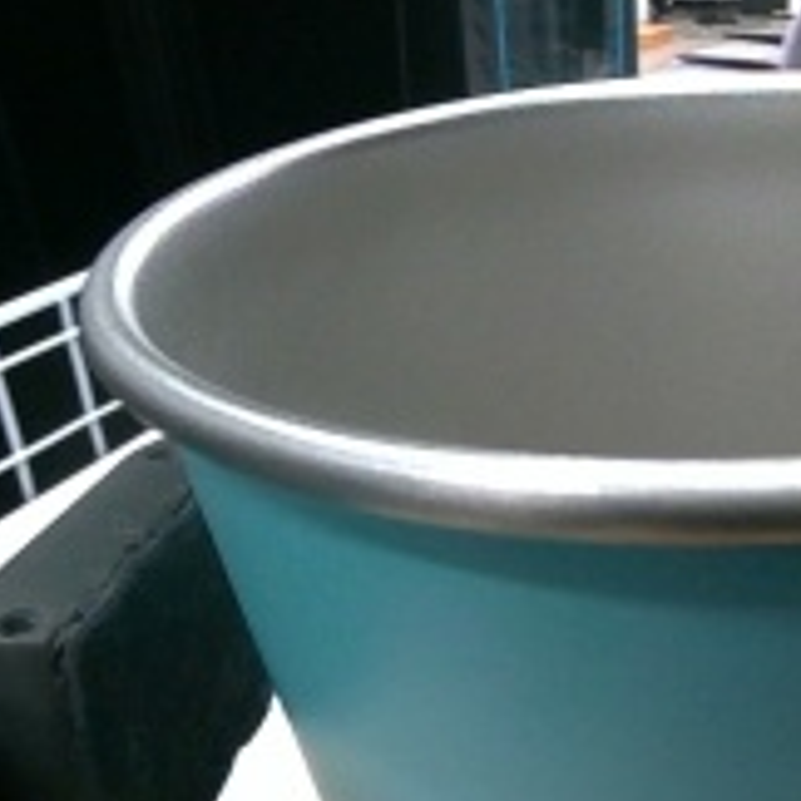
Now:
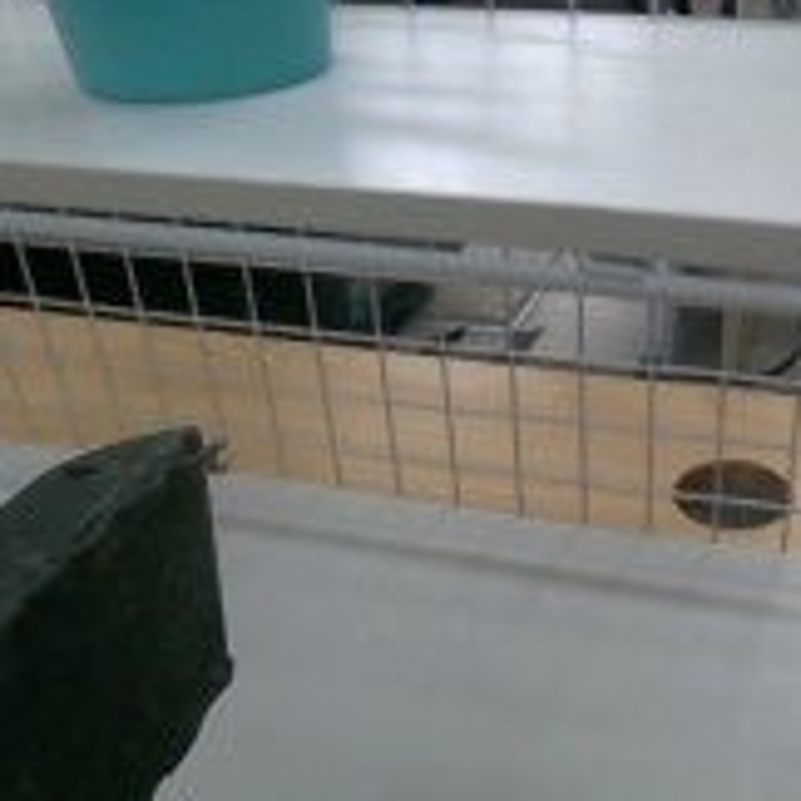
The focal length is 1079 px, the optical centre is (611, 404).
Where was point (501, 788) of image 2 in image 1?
out of view
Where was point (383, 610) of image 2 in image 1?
out of view
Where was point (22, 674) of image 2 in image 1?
on the gripper
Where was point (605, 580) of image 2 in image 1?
out of view
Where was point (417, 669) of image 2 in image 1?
out of view
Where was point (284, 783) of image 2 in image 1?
out of view
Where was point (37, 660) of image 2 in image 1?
on the gripper
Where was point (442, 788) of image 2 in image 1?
out of view
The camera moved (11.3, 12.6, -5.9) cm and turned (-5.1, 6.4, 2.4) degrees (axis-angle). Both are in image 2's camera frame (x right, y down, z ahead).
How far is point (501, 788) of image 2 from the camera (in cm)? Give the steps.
Match in image 1: out of view, so can't triangulate
Depth: about 30.6 cm
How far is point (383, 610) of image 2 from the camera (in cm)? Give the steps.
Match in image 1: out of view, so can't triangulate
Depth: about 37.2 cm
